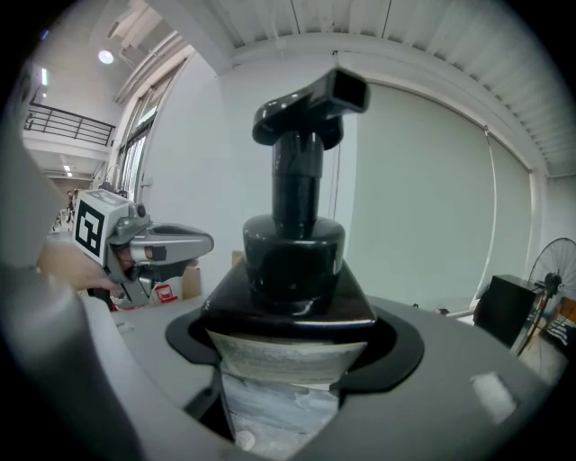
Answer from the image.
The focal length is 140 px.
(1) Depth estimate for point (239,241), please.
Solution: 886 millimeters
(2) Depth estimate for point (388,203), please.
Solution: 639 millimeters
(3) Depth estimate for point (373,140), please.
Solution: 617 millimeters
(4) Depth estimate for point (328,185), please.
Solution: 741 millimeters
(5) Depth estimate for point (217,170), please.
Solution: 894 millimeters
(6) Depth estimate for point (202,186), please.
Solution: 930 millimeters
